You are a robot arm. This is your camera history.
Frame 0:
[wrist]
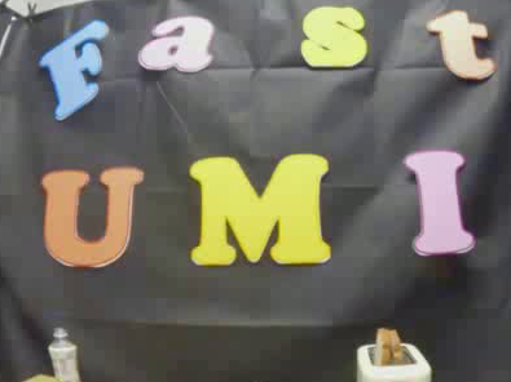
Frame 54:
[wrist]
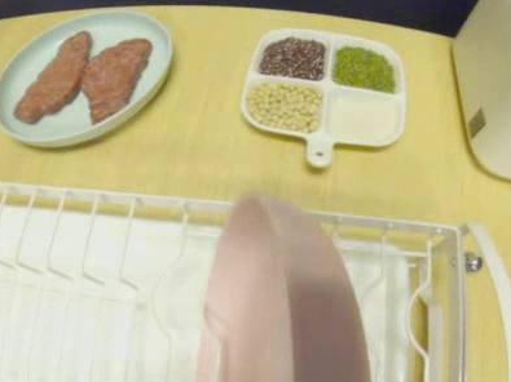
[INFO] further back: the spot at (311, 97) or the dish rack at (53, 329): spot at (311, 97)
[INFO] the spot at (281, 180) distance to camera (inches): 15
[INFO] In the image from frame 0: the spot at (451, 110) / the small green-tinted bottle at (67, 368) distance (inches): 47
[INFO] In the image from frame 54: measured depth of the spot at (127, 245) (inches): 13
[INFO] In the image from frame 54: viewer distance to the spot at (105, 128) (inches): 15
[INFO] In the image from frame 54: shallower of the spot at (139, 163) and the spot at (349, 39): spot at (139, 163)
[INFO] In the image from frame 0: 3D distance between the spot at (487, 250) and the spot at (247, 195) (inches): 25
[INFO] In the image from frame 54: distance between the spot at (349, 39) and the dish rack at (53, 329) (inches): 19
